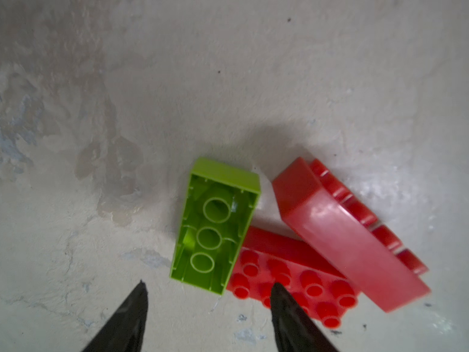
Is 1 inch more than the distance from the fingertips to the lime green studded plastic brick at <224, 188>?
no

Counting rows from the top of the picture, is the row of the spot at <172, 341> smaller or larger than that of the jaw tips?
larger

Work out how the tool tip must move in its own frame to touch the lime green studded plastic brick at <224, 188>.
right 0.8 cm, up 4.1 cm, forward 1.9 cm

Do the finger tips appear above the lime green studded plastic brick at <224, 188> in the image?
no

